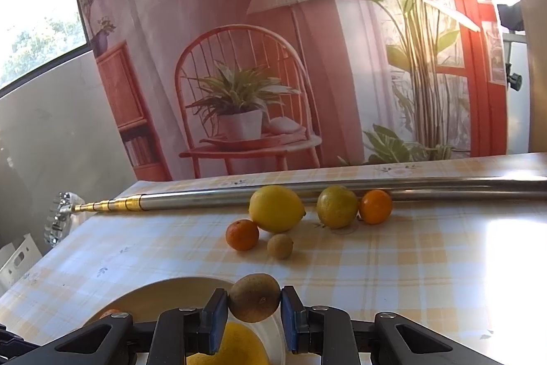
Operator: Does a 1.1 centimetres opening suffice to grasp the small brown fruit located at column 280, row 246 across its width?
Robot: no
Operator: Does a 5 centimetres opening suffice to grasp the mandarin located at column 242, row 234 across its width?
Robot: yes
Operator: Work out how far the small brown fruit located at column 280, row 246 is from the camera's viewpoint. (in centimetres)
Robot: 31.3 centimetres
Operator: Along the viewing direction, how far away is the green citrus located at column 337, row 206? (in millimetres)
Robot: 325 millimetres
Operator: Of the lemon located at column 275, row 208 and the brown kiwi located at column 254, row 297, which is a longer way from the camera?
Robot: the lemon
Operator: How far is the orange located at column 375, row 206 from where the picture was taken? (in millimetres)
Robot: 320 millimetres
